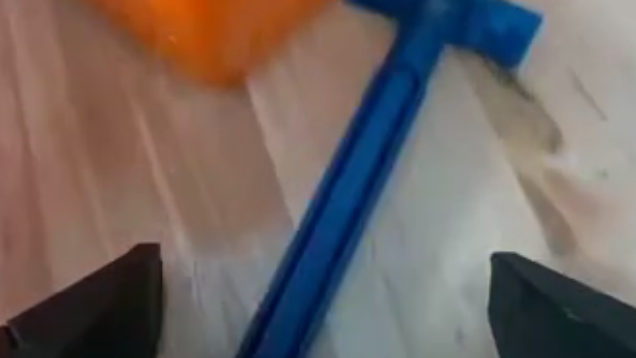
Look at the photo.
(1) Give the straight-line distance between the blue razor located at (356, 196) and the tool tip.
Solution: about 0.017m
